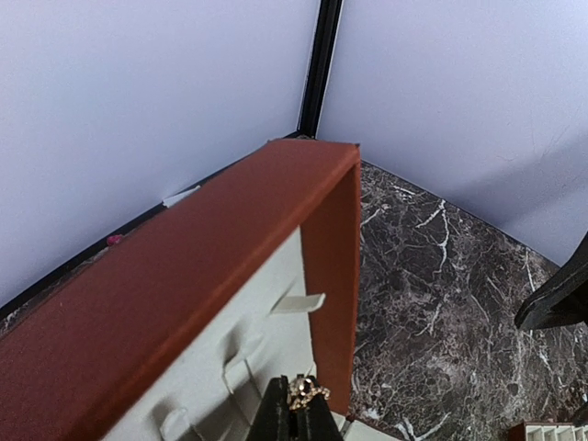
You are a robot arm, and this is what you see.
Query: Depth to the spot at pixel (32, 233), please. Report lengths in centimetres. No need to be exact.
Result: 26 centimetres
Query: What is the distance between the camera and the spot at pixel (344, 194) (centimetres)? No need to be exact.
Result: 9 centimetres
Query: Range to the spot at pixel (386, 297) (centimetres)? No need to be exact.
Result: 32 centimetres
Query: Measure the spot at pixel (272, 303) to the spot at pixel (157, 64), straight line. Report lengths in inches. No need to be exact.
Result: 13 inches
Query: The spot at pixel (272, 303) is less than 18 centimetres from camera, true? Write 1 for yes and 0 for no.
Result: 1
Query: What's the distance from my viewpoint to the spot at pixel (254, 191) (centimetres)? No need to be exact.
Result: 6 centimetres
